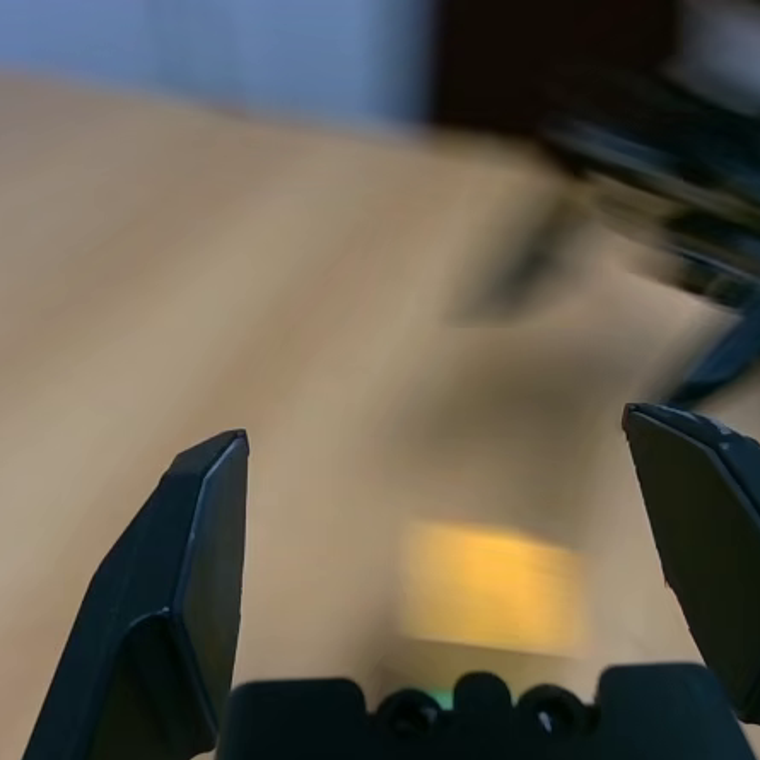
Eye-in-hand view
Planning a pinch grasp: is the yellow block narrower than the 12 cm finger gap? (yes/no) -> yes
